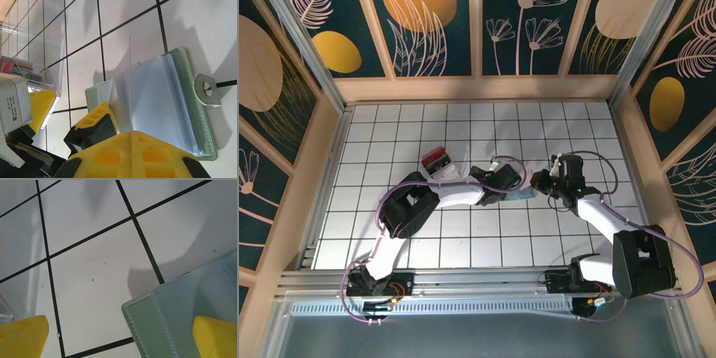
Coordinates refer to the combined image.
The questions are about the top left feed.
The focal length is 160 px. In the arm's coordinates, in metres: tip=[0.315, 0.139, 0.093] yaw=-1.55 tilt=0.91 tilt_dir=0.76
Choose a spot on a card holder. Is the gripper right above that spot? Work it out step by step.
Card holder: pixel (160, 99)
Going straight down, the gripper lands at: (182, 127)
Error right in the image ≈ -0.021 m
Error up in the image ≈ 0.026 m
Image right, in the arm's axes = (cos(yaw), sin(yaw)) = (cos(-1.55), sin(-1.55)) = (0.021, -1.000)
Image up, in the arm's axes = (-sin(yaw), cos(yaw)) = (1.000, 0.021)
Move = error right × image right + error up × image up = -0.021 × (0.021, -1.000) + 0.026 × (1.000, 0.021) = (0.026, 0.022) m
Goal = tip + move = (0.315, 0.139) + (0.026, 0.022) = (0.341, 0.161) m
Length of the move = √(0.026² + 0.022²) = 0.034 m
Lined up (within 0.02 m)? 0.034 ≥ 0.02, so no
